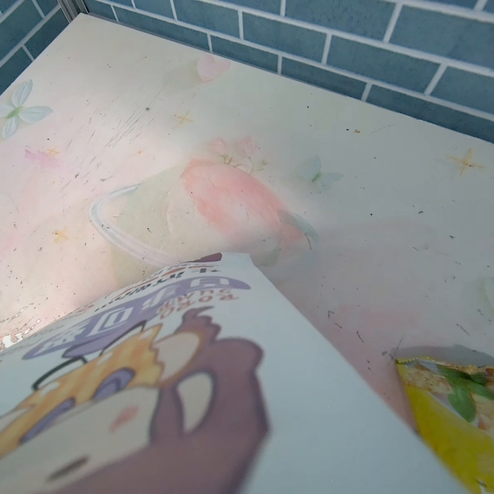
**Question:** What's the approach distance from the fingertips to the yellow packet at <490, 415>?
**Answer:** ~64mm.

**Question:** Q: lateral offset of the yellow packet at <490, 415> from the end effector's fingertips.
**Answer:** Right: 201mm.

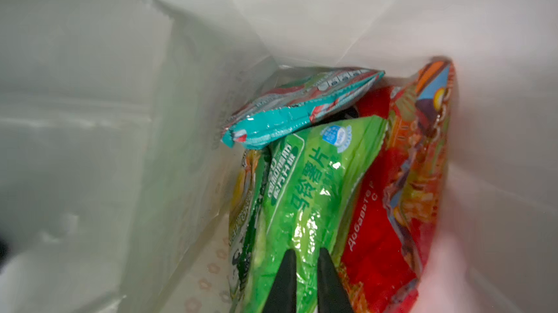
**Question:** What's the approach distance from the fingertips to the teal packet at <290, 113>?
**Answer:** ~78mm.

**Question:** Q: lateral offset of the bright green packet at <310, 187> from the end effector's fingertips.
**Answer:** Right: 5mm.

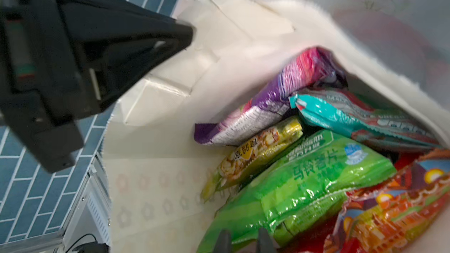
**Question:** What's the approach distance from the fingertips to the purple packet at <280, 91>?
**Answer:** ~133mm.

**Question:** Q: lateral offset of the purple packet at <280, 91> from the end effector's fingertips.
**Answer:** Right: 39mm.

